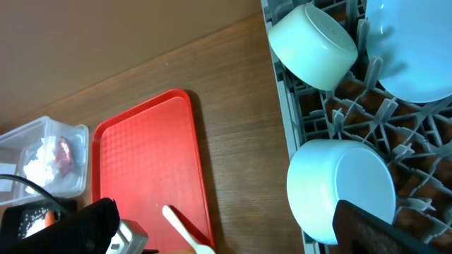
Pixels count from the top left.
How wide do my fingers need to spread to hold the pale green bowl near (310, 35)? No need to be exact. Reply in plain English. It's about 10 centimeters across.
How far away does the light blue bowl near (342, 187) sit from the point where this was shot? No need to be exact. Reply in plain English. Roughly 21 centimeters.
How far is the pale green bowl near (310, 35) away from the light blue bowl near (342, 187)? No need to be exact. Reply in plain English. 16 centimeters
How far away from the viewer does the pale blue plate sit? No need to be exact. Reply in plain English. Its depth is about 27 centimeters.
